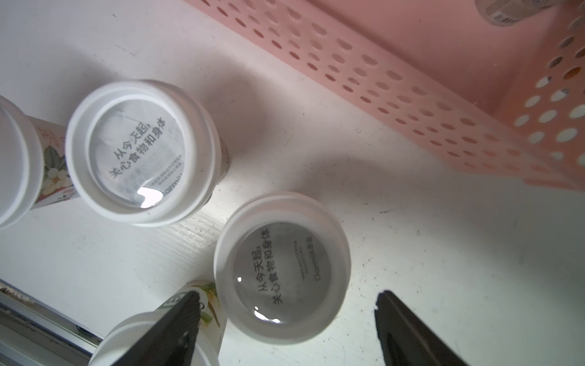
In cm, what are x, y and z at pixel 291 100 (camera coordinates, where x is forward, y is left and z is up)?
(17.5, 0.1, 6.3)

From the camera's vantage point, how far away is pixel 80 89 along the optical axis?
0.169m

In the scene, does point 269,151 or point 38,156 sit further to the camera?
point 269,151

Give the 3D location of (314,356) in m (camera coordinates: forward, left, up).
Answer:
(0.190, -0.019, -0.139)

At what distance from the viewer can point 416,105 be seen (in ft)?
0.402

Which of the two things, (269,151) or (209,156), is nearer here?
(209,156)

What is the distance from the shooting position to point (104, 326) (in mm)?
183

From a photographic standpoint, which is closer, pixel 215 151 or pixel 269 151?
pixel 215 151

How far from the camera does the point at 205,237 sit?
18.0 centimetres

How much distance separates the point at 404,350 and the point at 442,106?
10.2 cm

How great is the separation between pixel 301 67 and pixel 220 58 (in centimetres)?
6.6

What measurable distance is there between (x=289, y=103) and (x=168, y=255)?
155mm

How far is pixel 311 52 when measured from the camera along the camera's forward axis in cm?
13.1

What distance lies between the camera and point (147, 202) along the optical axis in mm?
101

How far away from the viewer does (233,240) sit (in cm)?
10.4

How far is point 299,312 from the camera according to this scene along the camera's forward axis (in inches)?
4.39

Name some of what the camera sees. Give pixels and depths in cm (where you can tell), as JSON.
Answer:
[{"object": "yogurt cup", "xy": [282, 267]}, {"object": "pink basket", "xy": [363, 69], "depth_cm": 11.9}, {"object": "table", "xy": [445, 254], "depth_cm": 18.8}]

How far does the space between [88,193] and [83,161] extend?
1.4 cm
